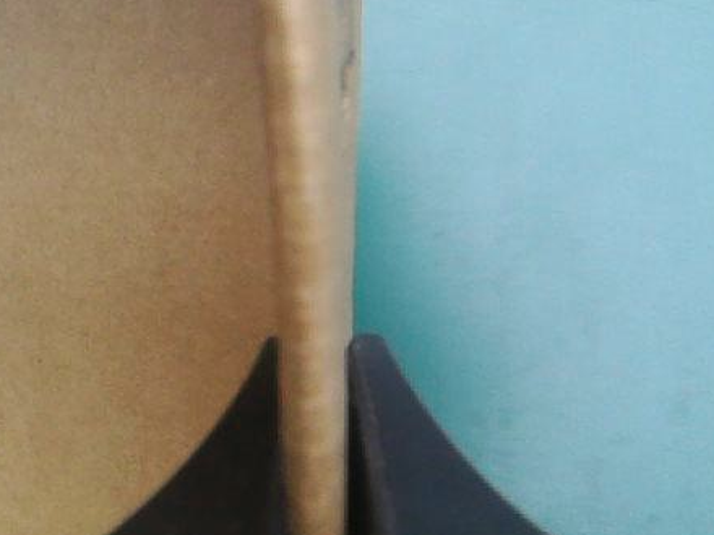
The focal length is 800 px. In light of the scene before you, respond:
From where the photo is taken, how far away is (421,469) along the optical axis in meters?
0.09

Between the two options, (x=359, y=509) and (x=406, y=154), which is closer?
(x=359, y=509)

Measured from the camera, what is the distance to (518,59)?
11.92 inches

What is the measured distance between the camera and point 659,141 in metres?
0.30

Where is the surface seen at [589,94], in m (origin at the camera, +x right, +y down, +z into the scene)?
(0.087, -0.065, 0.301)

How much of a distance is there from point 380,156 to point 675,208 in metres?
0.11

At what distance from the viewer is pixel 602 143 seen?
30.0 centimetres

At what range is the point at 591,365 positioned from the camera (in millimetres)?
299

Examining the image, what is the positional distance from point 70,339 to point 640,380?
20.0 cm

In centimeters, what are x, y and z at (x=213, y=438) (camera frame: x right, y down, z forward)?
(-1.6, 1.9, 9.1)

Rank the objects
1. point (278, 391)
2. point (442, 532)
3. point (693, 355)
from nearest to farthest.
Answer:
1. point (442, 532)
2. point (278, 391)
3. point (693, 355)

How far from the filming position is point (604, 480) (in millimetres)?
298

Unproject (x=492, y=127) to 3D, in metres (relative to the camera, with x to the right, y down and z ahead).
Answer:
(0.051, -0.053, 0.303)

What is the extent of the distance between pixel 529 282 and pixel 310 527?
0.741ft

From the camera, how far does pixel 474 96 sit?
0.30m

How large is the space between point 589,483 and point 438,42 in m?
0.17

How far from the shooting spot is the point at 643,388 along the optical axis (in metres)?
0.30

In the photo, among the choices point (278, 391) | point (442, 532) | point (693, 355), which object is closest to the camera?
point (442, 532)

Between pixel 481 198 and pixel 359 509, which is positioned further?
pixel 481 198

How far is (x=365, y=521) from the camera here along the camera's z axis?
0.269ft

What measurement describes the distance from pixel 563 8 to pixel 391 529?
268mm

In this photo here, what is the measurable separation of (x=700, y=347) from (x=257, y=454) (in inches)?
9.77

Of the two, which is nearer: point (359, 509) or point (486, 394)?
point (359, 509)
